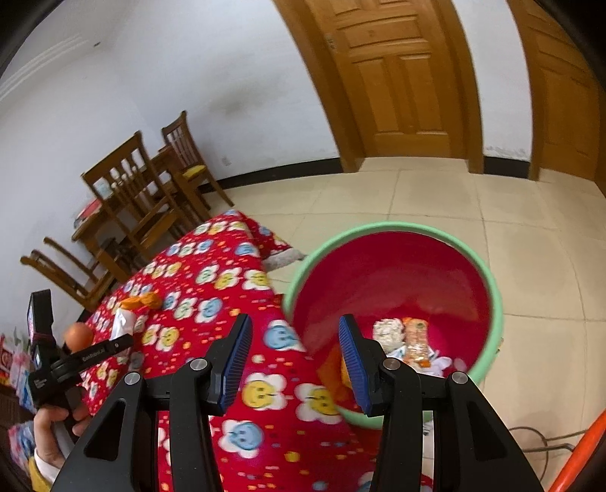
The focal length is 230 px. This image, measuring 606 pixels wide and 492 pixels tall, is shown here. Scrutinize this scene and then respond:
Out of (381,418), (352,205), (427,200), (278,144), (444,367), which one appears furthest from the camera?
(278,144)

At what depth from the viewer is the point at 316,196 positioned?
1504mm

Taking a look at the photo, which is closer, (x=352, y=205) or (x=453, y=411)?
(x=453, y=411)

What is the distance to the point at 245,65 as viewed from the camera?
1.184m

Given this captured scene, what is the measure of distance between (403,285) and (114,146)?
2832mm

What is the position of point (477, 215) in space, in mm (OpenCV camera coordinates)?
(869, -213, 876)

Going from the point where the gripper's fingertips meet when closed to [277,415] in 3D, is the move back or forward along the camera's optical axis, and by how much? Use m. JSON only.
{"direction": "forward", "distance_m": 0.021}

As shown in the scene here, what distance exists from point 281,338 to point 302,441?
9.6 cm

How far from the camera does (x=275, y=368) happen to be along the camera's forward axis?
18.2 centimetres

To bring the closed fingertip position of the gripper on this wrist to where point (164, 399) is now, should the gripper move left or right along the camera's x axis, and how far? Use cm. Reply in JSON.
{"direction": "left", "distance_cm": 4.7}

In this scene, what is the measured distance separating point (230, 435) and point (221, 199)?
2.217m

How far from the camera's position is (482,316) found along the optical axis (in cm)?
17.7

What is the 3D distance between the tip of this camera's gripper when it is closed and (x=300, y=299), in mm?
161

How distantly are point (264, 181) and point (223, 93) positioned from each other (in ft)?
2.891

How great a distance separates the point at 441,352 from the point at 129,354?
1.681ft

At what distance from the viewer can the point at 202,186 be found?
2.387 meters

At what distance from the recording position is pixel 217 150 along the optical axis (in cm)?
194.8

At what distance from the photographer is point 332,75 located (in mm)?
1160

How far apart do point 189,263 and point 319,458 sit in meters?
0.346

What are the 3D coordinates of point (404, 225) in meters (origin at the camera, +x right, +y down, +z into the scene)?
(0.137, -0.043, 0.277)

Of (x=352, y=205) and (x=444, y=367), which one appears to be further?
(x=352, y=205)

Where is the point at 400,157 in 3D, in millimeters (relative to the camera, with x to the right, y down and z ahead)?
(746, -737, 1471)

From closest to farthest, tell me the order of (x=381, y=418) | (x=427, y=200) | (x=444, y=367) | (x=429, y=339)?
1. (x=381, y=418)
2. (x=444, y=367)
3. (x=429, y=339)
4. (x=427, y=200)

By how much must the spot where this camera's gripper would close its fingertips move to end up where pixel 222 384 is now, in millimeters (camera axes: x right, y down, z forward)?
(-27, 7, -60)

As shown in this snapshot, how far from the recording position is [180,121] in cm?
139.3

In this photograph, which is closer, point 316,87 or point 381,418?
point 381,418

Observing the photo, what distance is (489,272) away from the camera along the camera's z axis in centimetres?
17.7
